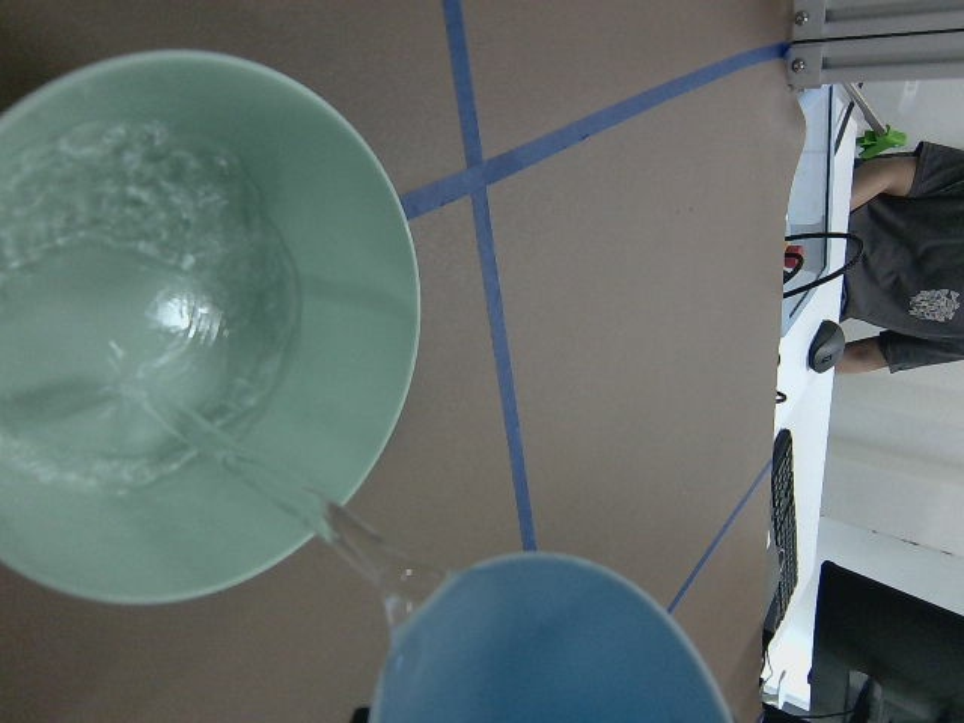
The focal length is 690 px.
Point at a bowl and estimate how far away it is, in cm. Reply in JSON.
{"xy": [205, 241], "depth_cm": 18.7}
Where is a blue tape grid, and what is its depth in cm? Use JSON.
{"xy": [484, 172], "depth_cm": 28.1}
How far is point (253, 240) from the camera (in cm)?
19.6
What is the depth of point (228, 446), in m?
0.199
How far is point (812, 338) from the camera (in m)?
1.167
